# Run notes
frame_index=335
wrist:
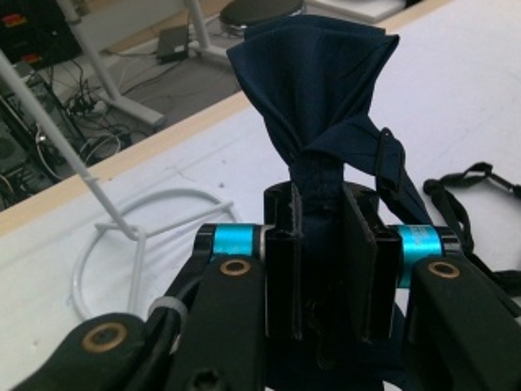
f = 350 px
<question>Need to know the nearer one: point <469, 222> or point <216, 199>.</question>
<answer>Point <469, 222></answer>
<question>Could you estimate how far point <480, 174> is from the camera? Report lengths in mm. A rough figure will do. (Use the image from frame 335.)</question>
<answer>277 millimeters</answer>
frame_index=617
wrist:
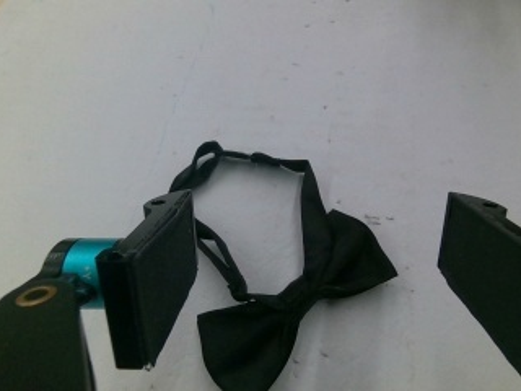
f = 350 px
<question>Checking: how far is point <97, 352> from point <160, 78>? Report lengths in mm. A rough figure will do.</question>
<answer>184 millimeters</answer>
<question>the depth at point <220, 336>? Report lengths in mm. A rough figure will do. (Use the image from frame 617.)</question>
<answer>165 millimeters</answer>
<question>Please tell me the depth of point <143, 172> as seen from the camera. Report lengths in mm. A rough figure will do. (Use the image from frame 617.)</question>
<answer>228 millimeters</answer>
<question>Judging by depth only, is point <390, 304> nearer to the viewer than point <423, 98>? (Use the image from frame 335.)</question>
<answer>Yep</answer>
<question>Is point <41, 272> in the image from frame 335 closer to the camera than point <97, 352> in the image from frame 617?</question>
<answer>Nope</answer>
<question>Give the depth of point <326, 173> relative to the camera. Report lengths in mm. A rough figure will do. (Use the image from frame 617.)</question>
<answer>208 millimeters</answer>
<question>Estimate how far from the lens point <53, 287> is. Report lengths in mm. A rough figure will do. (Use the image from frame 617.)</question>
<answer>66 millimeters</answer>
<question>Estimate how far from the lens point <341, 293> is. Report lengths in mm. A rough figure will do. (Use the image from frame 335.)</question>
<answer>86 millimeters</answer>
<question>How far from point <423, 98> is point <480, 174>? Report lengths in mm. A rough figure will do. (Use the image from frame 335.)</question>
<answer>123 millimeters</answer>
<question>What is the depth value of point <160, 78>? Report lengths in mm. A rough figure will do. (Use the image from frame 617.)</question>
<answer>264 millimeters</answer>
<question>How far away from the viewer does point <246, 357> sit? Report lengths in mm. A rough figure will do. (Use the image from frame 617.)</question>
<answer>160 millimeters</answer>
